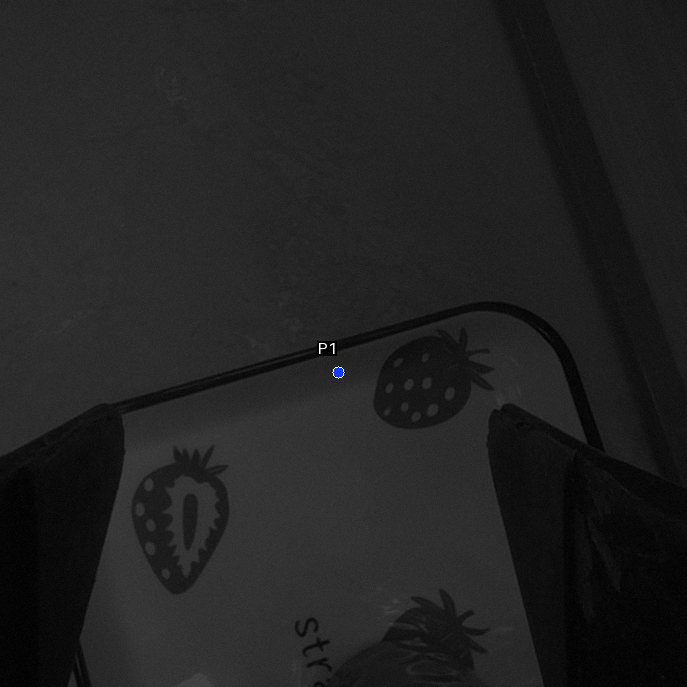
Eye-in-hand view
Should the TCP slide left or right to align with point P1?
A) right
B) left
A)
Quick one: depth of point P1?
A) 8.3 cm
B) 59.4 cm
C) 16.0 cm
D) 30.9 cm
D)
